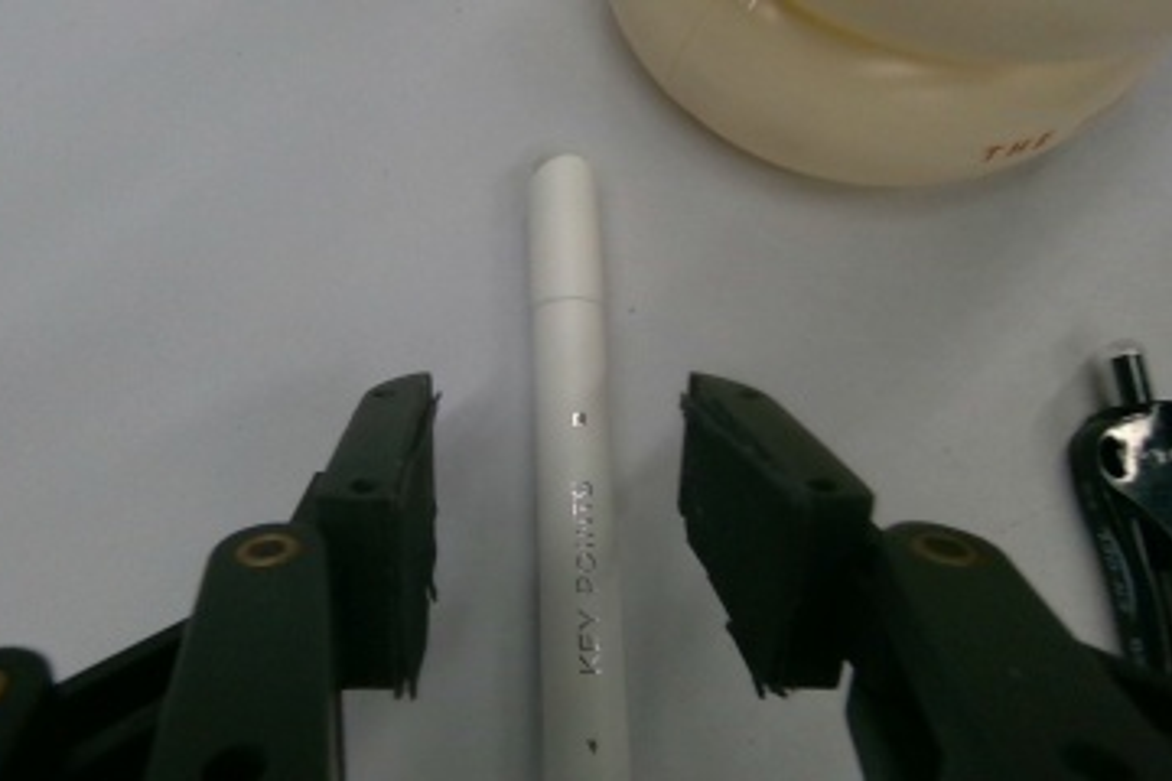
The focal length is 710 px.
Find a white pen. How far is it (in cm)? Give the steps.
Location: (577, 577)
Opposite edges: (538, 469), (606, 468)
Span in pixels = sqrt((606 - 538)^2 + (469 - 468)^2) = 68 px
Real span: about 1.1 cm
Distance = focal length * real span / span in pixels = 710 * 1.1 / 68 = 11.5 cm
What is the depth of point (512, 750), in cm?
11.1
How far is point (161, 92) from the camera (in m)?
0.137
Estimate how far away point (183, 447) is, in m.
0.122
